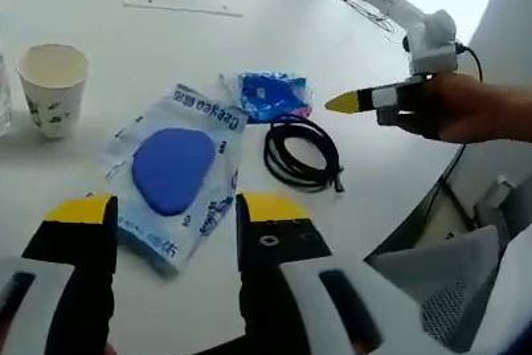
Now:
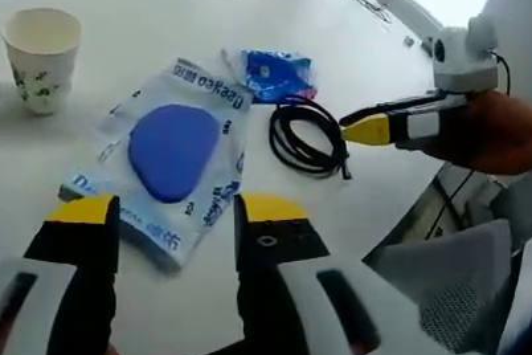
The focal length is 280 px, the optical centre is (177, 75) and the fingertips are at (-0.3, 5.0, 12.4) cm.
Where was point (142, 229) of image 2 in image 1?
[143, 239]
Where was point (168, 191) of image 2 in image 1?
[168, 205]
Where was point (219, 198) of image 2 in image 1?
[213, 211]
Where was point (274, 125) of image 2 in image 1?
[269, 143]
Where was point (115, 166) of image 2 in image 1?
[120, 184]
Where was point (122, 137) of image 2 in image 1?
[126, 158]
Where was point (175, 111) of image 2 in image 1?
[174, 134]
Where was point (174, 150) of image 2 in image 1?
[173, 168]
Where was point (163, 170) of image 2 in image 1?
[163, 186]
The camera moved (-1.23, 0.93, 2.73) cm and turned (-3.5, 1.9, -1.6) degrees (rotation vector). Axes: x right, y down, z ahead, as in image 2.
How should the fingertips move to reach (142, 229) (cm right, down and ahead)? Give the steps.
Match in image 1: (143, 239)
Lens distortion: too large to triangulate
Depth by eye ≈ 16.8 cm
Right of the camera ≈ -2.4 cm
Down from the camera ≈ 10.5 cm
From the fingertips = (right, down, depth) - fingertips = (-2.4, 10.5, 16.8) - (-0.3, 5.0, 12.4) = (-2.1, 5.5, 4.4) cm
Between the fingers? no
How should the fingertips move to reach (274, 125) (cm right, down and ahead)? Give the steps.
Match in image 1: (269, 143)
Lens distortion: small
Corrected for the turn = (269, 143) rotated by (3.5, -1.9, 1.6) degrees = (256, 127)
Disparity in x = 256 - 274 = -18 px
Pixels from centre = 256 - 177 = 79 px
Depth = (focal length * move right - pixels from centre * move ahead) / disparity = (280 * (-1.23) - 79 * 2.73) / (-18) = (-344.4 - 215.67) / (-18) = -560.07 / (-18) = 31.1 cm
Right of the camera ≈ 11.3 cm
Down from the camera ≈ 5.9 cm
From the fingertips = (right, down, depth) - fingertips = (11.3, 5.9, 31.1) - (-0.3, 5.0, 12.4) = (11.6, 0.9, 18.7) cm
Between the fingers? no
